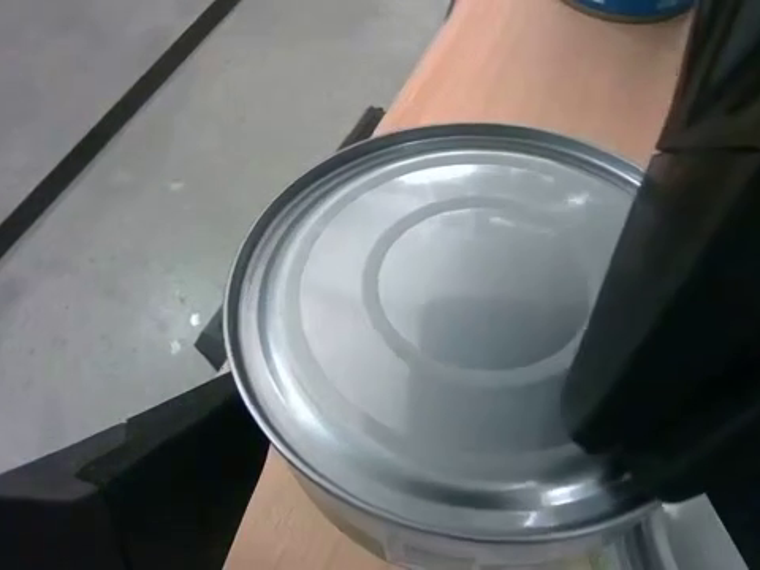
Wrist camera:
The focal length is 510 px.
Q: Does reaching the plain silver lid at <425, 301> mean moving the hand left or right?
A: Left.
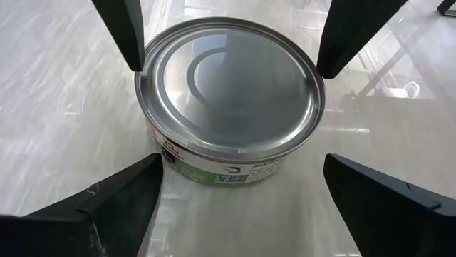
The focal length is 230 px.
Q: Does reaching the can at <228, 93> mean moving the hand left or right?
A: Left.
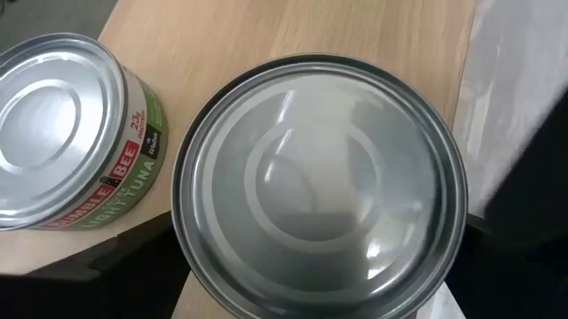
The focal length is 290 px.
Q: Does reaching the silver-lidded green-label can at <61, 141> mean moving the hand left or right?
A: Left.
